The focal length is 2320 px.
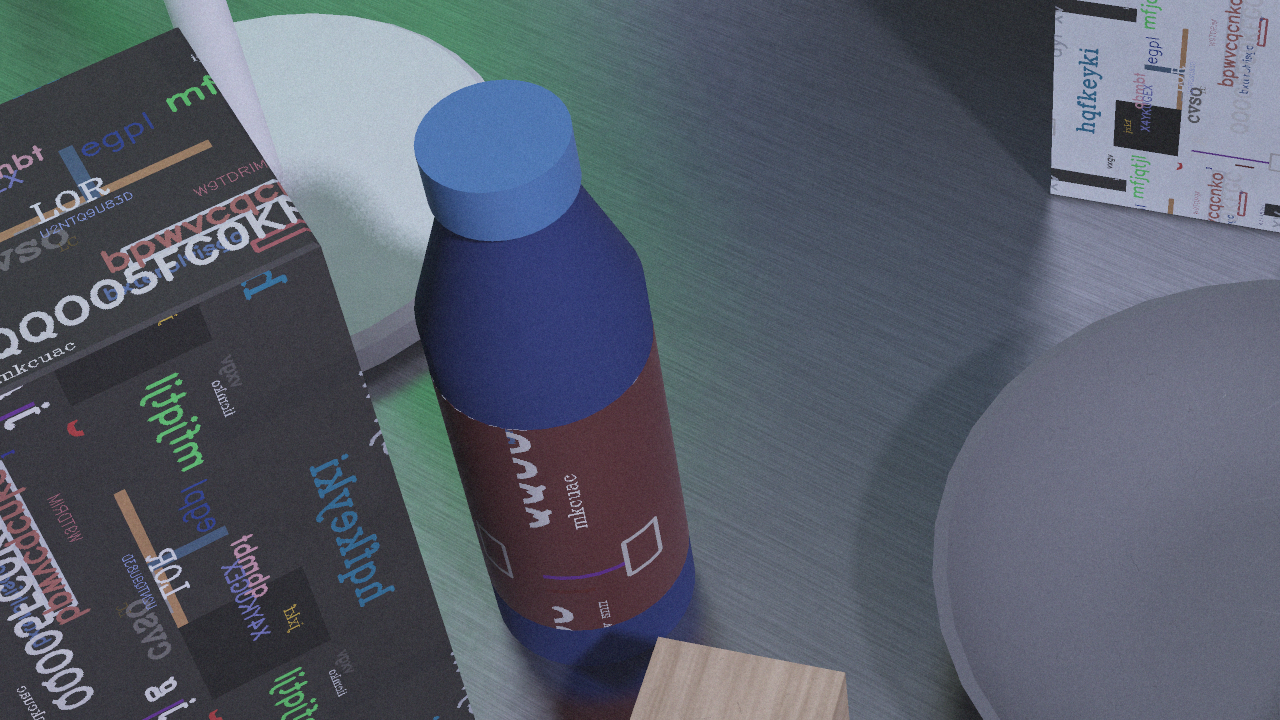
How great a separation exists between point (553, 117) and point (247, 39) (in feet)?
0.828

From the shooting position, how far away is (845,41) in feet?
2.148

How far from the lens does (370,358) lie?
0.590 meters

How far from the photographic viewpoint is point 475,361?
1.486 ft

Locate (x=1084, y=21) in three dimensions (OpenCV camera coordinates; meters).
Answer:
(0.107, -0.081, 0.558)

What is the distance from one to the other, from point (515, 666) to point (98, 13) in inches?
10.94

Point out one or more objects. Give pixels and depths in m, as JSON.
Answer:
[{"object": "bottle", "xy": [549, 381], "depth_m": 0.453}]

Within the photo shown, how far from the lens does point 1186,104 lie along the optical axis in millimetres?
567

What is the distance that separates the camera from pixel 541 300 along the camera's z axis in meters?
0.444

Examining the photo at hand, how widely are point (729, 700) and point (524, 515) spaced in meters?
0.058

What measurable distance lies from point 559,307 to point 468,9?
0.256 meters

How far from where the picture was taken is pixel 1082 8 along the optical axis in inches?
21.86

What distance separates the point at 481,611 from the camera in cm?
54.4

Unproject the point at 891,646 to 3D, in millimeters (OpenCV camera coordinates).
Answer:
(57, 65, 525)

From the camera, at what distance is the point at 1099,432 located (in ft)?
1.756

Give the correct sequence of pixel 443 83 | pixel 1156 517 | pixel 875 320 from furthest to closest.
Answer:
1. pixel 443 83
2. pixel 875 320
3. pixel 1156 517

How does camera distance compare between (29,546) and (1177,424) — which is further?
(1177,424)

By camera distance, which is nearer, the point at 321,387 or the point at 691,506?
the point at 321,387
